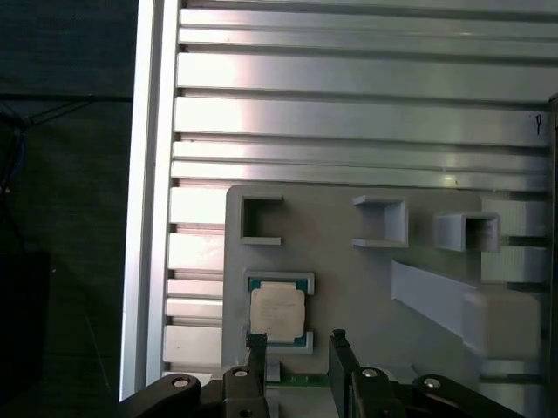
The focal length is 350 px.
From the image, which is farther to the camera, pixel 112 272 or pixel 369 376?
pixel 112 272

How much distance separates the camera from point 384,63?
0.30 meters

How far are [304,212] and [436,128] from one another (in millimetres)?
138

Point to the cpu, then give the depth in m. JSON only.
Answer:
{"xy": [277, 312], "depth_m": 0.276}

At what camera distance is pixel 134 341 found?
298mm

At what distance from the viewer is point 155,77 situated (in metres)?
0.31

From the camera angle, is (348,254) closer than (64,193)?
Yes

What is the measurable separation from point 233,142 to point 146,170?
0.262 feet

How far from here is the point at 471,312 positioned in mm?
160

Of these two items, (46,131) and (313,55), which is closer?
(313,55)

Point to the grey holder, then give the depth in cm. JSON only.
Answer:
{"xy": [349, 252], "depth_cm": 29.2}

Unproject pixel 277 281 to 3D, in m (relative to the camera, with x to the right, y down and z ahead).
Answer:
(0.000, 0.056, 0.280)

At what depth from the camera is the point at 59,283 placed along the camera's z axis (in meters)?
1.15

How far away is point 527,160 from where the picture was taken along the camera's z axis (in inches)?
11.86

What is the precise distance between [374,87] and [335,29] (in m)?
0.06

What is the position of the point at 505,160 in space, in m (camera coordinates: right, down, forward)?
(0.201, -0.046, 0.301)

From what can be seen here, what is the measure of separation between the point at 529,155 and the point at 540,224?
6.1cm

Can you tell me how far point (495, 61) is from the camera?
30.4 cm

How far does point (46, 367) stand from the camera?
114.2 centimetres
